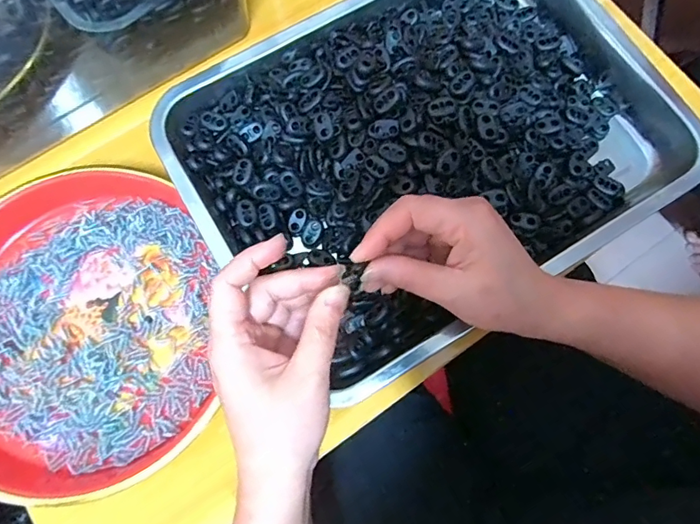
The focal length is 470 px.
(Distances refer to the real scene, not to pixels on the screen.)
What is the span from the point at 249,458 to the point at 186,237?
0.183 metres

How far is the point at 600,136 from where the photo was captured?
0.376m

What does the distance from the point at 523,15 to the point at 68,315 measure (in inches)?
17.30

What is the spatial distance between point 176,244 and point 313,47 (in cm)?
19.3

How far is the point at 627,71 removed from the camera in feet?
1.196

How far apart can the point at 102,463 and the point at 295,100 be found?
0.283 meters

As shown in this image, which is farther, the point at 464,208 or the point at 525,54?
the point at 525,54

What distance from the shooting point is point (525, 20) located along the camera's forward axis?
396 mm

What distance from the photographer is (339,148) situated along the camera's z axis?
0.338 metres

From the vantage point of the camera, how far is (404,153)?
0.333 m

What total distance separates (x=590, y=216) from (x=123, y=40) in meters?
0.364

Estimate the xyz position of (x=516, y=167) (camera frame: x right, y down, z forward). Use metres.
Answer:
(0.122, -0.070, 0.336)

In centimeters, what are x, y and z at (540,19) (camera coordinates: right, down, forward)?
(16.9, -21.5, 40.2)

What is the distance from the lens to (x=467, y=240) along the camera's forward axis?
249 millimetres

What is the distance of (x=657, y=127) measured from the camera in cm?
36.3

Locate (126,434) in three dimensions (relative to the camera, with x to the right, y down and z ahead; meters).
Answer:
(-0.150, 0.116, 0.334)

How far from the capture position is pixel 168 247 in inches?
14.39

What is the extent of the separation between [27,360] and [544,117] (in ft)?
1.370

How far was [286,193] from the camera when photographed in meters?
0.356

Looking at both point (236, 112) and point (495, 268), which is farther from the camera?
point (236, 112)

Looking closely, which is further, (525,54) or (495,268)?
(525,54)
